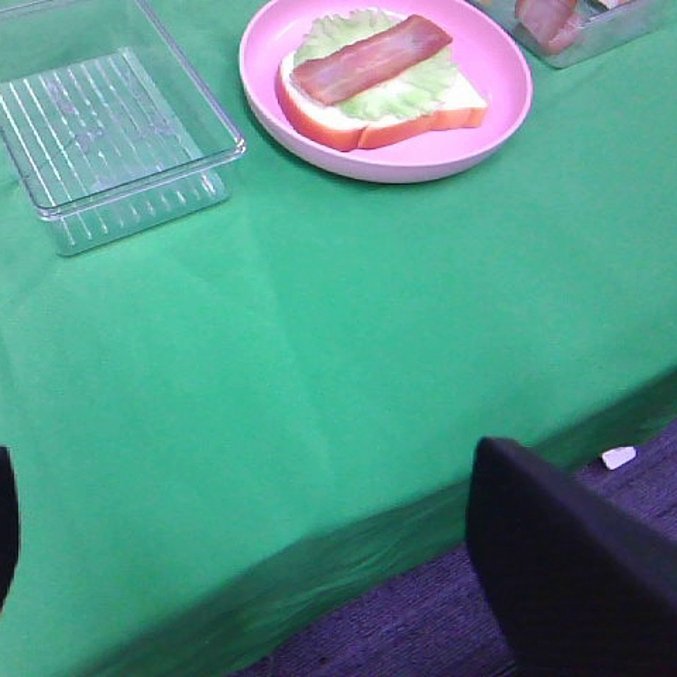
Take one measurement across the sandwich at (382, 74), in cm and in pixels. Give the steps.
Physical size ≈ 13.1 cm
Endpoints: (278, 98), (453, 59)
Size in the image = √((453 - 278)² + (98 - 59)²) = 179 px
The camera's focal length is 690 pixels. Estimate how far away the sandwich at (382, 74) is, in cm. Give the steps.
Distance = focal length · physical size / size in the image = 690 · 13.1 / 179 = 50.5 cm
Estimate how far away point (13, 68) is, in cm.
51.3
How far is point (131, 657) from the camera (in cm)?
33.1
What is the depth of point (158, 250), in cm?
43.9
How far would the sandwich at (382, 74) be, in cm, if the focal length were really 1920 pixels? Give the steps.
Distance = focal length · physical size / size in the image = 1920 · 13.1 / 179 = 140.5 cm
